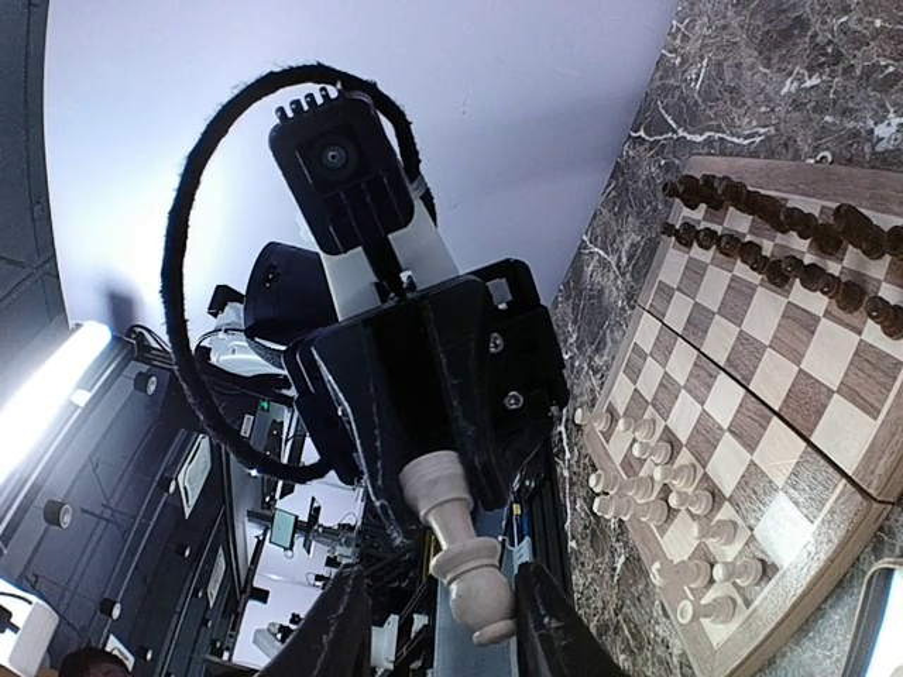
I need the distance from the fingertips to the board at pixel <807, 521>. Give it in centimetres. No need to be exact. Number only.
20
